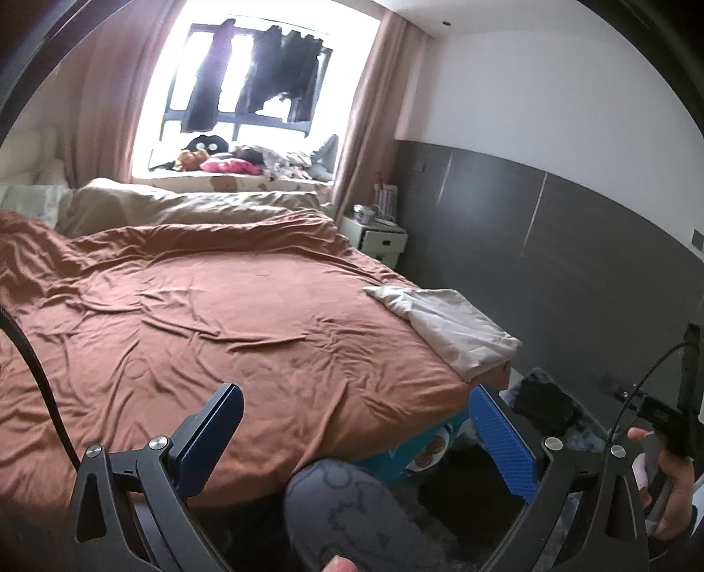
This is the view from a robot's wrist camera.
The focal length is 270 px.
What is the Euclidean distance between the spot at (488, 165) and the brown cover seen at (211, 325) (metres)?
Approx. 1.76 metres
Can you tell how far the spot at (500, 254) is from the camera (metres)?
Approx. 1.46 metres
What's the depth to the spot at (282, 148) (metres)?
Approx. 1.92 metres
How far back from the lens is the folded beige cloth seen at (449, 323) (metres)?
Approx. 0.71 metres
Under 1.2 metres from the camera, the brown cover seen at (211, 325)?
Yes
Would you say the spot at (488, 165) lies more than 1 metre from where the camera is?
Yes
